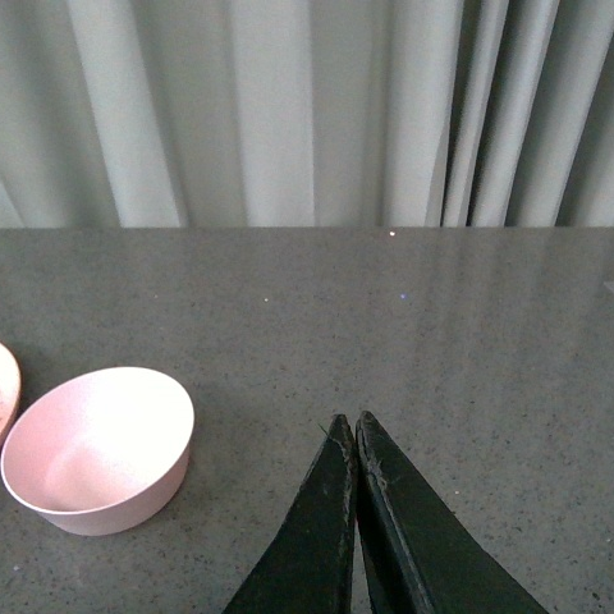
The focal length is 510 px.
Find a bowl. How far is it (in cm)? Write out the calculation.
Pixel: (95, 457)
Edge pixels: (52, 522), (153, 371)
Size in the image = sqrt((153 - 52)**2 + (522 - 371)**2) = 182 px
True size ~ 11.9 cm
Distance = focal length * true size / size in the image = 510 * 11.9 / 182 = 33.3 cm
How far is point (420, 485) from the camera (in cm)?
7.8
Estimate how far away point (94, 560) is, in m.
0.30
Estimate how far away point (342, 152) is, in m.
0.62
